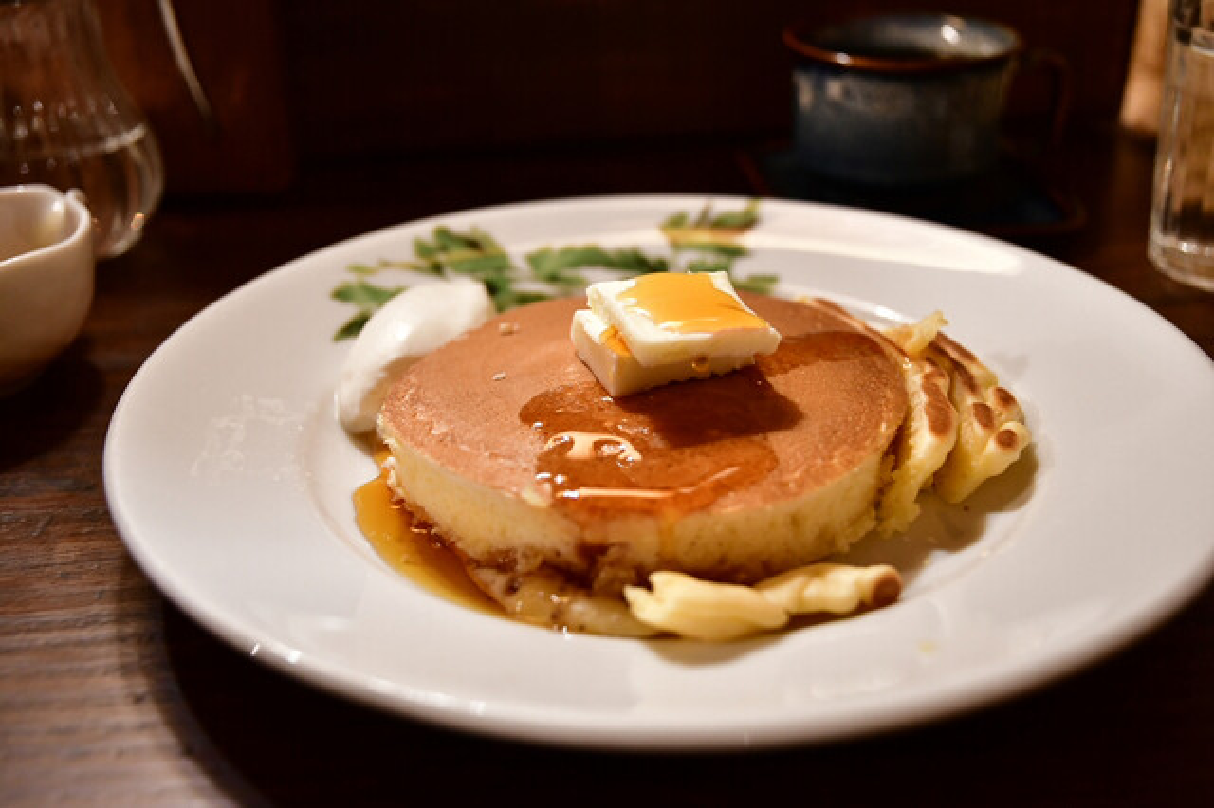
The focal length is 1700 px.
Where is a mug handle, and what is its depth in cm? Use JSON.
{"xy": [1055, 97], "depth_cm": 64.8}
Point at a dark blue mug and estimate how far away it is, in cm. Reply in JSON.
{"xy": [903, 95], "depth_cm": 59.0}
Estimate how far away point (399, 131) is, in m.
0.719
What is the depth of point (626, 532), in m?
0.401
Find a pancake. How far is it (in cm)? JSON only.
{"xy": [642, 459], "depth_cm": 41.6}
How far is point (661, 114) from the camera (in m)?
0.729
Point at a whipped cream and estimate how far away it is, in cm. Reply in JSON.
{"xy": [404, 342], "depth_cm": 49.0}
